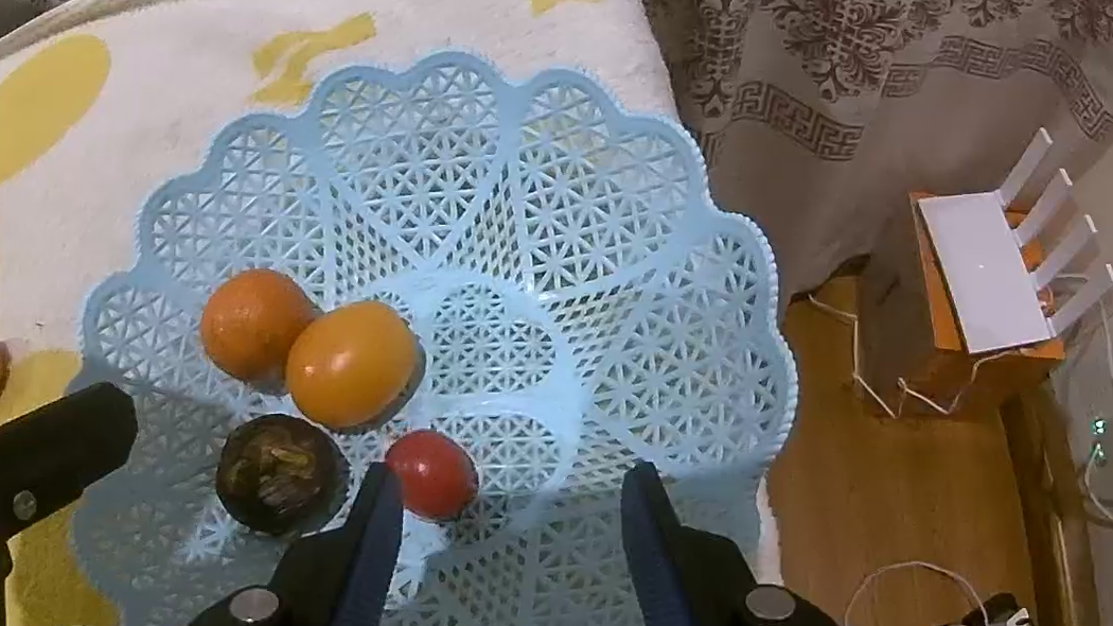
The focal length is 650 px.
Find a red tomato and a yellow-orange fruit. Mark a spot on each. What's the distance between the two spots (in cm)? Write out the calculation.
Red tomato: pixel (431, 470), depth ~ 18.2 cm
Yellow-orange fruit: pixel (350, 364), depth ~ 19.2 cm
Offset in the image plane ~ 3.9 cm
Depth offset = 19.2 - 18.2 = 1.0 cm
Total distance = sqrt(offset in the image plane**2 + depth offset**2) = sqrt(3.9**2 + 1.0**2) = 4.0 cm
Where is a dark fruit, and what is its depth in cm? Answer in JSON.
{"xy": [281, 473], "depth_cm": 18.4}
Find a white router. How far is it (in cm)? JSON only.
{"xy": [991, 272], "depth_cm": 66.3}
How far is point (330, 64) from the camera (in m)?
0.28
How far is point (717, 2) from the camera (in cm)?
39.8
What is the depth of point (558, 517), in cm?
19.2
